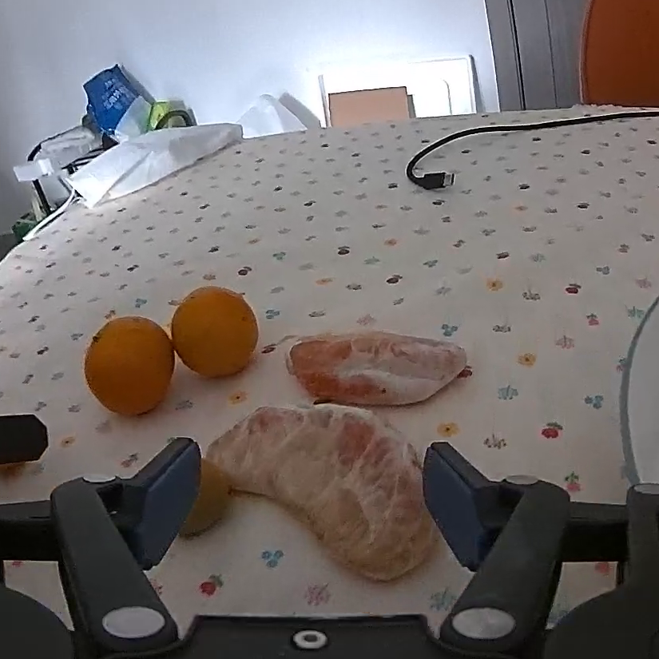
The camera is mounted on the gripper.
[request] How wide must the gripper open to fit around the small yellow fruit at <215, 327>?
[reply] 38 mm.
[request] Depth of the small yellow fruit at <215, 327> from the viewer?
[reply] 245 mm.
